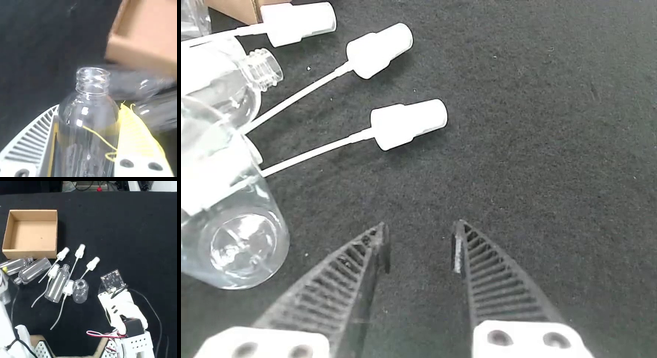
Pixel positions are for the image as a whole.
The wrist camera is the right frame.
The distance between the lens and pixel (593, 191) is 211 mm.
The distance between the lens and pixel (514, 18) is 257 mm.
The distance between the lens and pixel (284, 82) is 199 mm.
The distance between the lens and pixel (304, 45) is 212 mm.
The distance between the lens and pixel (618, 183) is 217 mm.
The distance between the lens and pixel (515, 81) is 233 mm.
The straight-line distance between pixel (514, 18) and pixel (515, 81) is 59 mm.
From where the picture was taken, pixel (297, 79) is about 202 mm away.
